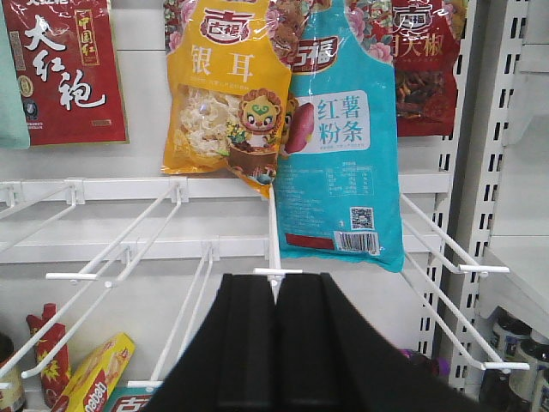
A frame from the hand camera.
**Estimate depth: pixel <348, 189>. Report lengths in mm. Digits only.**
533

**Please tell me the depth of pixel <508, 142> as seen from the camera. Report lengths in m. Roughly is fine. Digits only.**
0.65

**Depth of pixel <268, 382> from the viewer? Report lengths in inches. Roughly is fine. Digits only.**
3

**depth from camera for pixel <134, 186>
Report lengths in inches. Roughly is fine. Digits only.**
24

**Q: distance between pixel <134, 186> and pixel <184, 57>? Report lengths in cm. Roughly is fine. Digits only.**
20

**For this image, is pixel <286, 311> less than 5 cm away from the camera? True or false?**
False.

